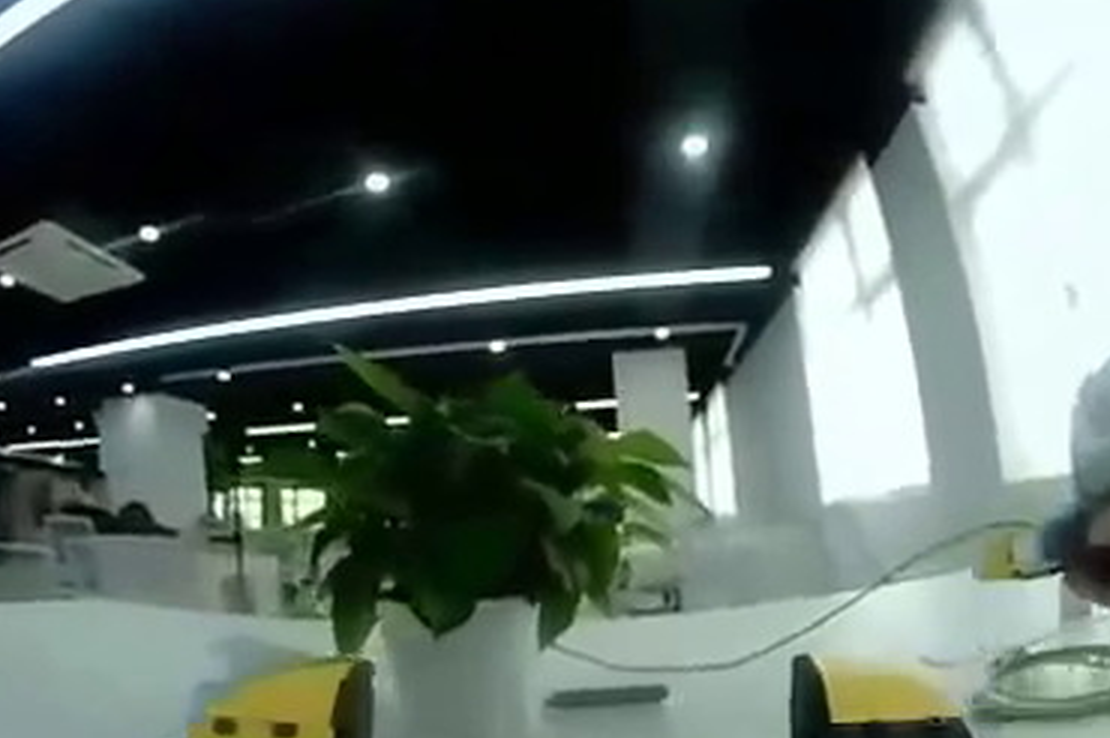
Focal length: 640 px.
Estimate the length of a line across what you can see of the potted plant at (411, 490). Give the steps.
Physical size ≈ 25.0 cm
Opposite edges: (318, 422), (577, 611)
Size in the image = sqrt((577 - 318)^2 + (611 - 422)^2) = 321 px
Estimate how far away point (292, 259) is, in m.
3.840
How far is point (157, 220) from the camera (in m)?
3.143
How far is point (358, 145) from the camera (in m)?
2.970
